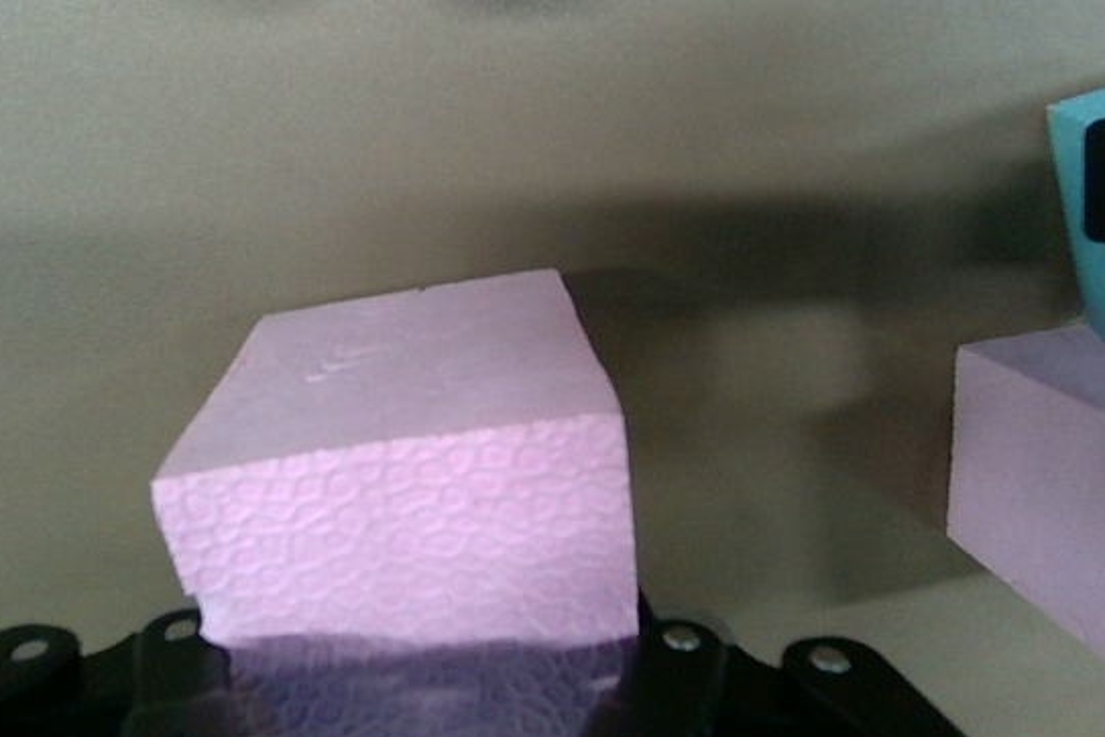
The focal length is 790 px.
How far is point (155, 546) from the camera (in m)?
0.190
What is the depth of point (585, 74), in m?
0.176
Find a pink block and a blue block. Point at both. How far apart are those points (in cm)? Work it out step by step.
Pink block: at (1044, 509), depth ≈ 18.5 cm
Blue block: at (1093, 125), depth ≈ 17.2 cm
Offset in the image plane ≈ 8.8 cm
Depth offset = 18.5 - 17.2 = 1.3 cm
Total distance = sqrt(offset in the image plane^2 + depth offset^2) = sqrt(8.8^2 + 1.3^2) = 8.9 cm
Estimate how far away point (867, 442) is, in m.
0.213
